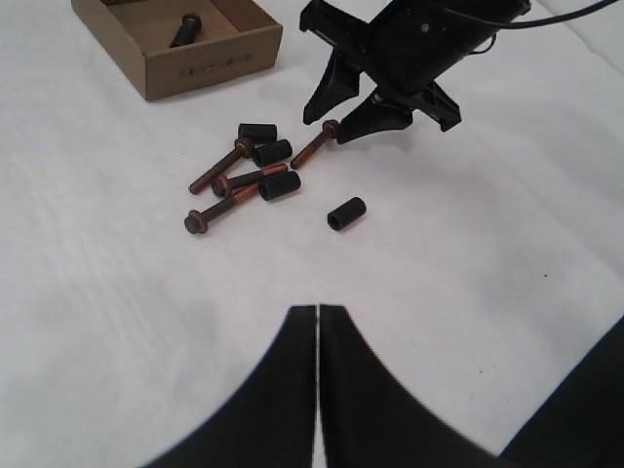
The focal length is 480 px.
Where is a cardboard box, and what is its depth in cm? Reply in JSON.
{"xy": [239, 38], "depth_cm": 43.6}
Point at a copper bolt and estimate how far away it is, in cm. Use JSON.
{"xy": [224, 185], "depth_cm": 38.3}
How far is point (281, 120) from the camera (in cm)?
46.1
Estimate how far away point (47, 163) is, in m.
0.367
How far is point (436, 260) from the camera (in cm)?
41.2
